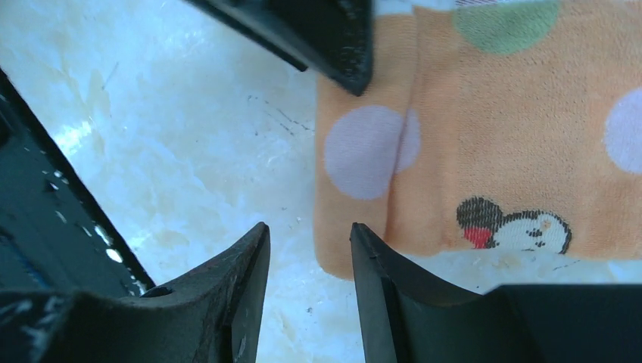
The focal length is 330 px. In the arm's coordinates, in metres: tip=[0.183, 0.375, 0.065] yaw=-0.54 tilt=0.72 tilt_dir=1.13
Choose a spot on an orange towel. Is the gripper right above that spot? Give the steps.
Orange towel: at (480, 155)
Where the gripper would land: (320, 207)
Error right in the picture ≈ 0.085 m
Error up in the picture ≈ 0.032 m
Picture right, in the arm's axes = (cos(yaw), sin(yaw)) = (cos(-0.54), sin(-0.54)) = (0.858, -0.514)
Picture up, in the arm's axes = (-sin(yaw), cos(yaw)) = (0.514, 0.858)
Move = error right × picture right + error up × picture up = 0.085 × (0.858, -0.514) + 0.032 × (0.514, 0.858) = (0.089, -0.016) m
Target = tip + move = (0.183, 0.375) + (0.089, -0.016) = (0.272, 0.359) m
Distance to move = √(0.089² + (-0.016)²) = 0.090 m
Lined up (within 0.02 m)? 0.090 ≥ 0.02, so no
